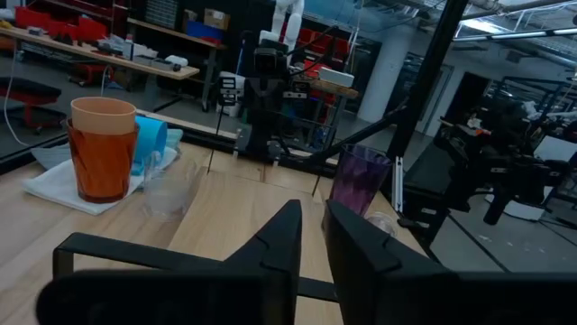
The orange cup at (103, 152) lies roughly 39.7 centimeters from the fingertips.
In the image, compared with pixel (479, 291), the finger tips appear higher.
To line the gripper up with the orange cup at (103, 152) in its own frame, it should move 27.0 centimeters left and 6.4 centimeters down.
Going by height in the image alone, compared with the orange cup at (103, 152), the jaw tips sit lower.
